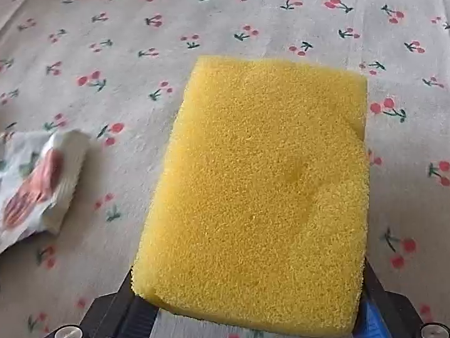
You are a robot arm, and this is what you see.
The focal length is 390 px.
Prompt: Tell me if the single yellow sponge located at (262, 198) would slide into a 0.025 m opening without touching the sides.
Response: no

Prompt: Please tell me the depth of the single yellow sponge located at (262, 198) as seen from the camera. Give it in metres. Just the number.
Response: 0.100

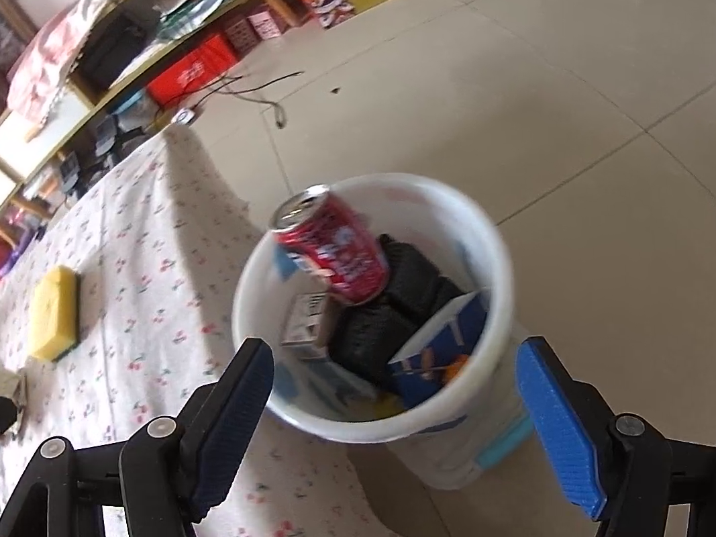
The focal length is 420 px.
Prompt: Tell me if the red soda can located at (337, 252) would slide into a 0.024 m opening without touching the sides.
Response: no

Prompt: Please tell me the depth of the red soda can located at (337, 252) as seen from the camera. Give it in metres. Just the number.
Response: 0.271

